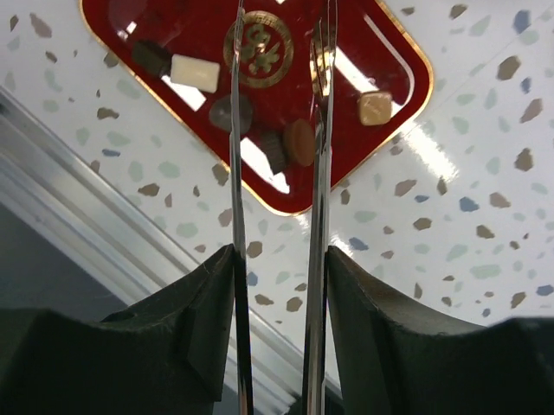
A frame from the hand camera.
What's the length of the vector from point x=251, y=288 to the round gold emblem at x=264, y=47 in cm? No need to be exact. 22 centimeters
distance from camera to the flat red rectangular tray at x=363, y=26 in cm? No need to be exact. 26 centimeters
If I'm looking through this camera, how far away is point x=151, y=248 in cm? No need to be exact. 33 centimeters
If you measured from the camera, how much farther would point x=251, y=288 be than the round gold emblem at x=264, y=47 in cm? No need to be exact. 7 centimeters
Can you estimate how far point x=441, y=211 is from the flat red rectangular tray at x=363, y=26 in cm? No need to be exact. 17 centimeters
